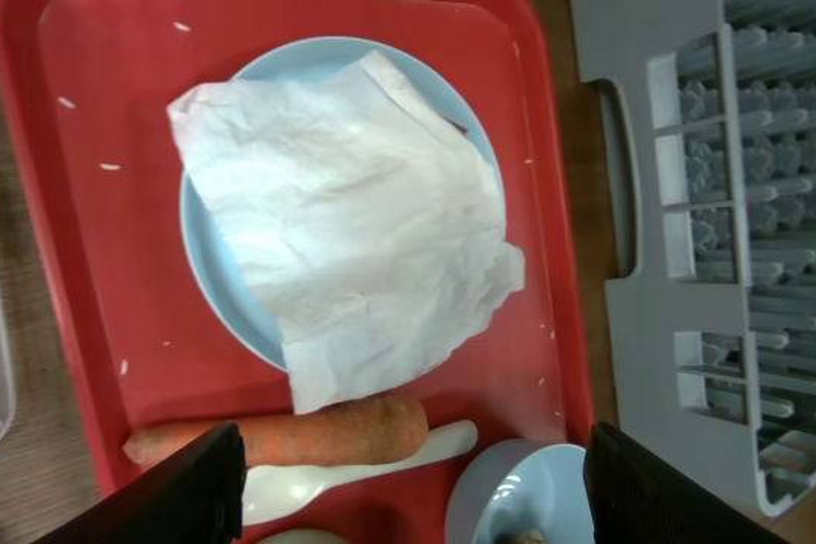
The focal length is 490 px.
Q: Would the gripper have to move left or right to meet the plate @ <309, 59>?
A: Should be left.
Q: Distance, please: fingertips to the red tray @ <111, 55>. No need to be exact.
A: My estimate: 9 inches.
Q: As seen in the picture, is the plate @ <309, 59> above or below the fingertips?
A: The plate @ <309, 59> appears above the fingertips in the picture.
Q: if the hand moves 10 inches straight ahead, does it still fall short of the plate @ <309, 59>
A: no
